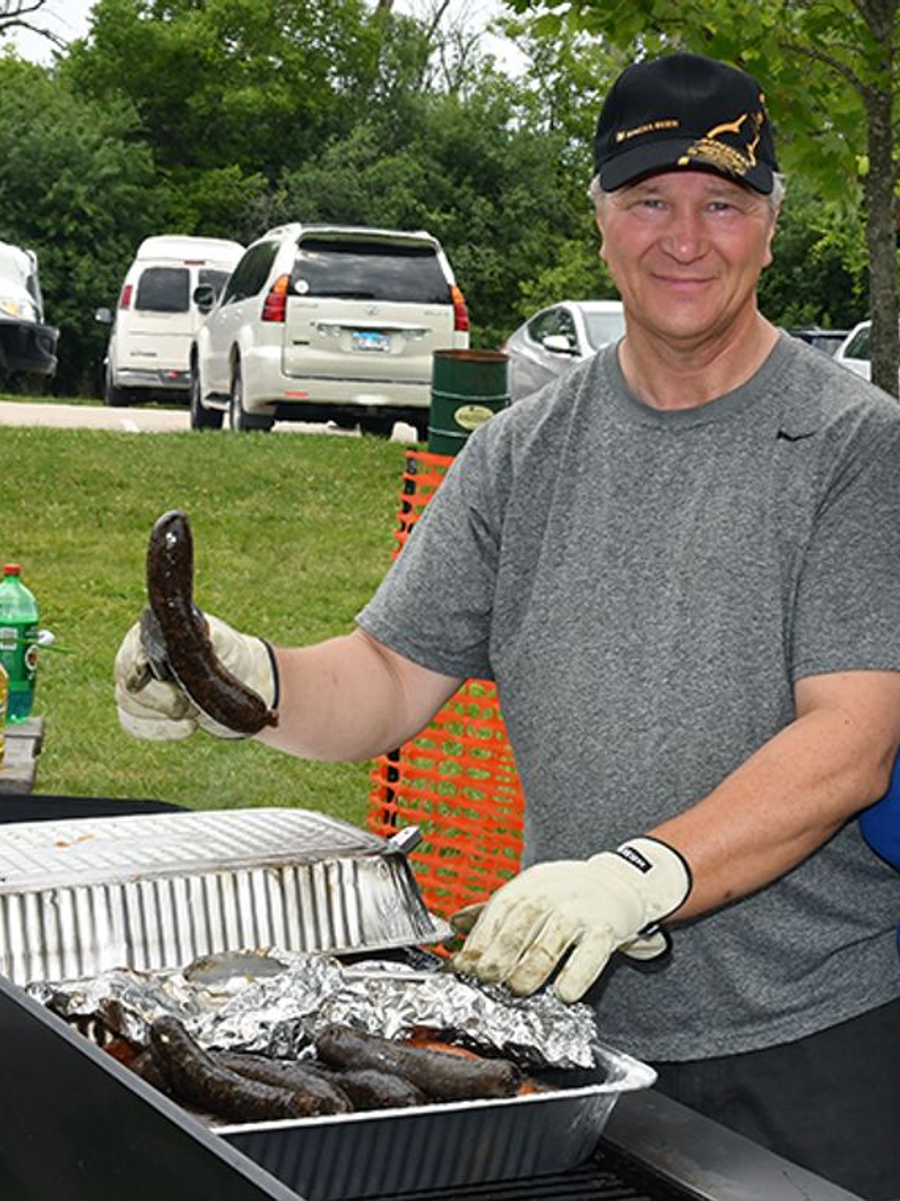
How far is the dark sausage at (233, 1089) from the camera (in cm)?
202.3
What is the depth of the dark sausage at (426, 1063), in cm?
212.7
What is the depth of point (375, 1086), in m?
2.06
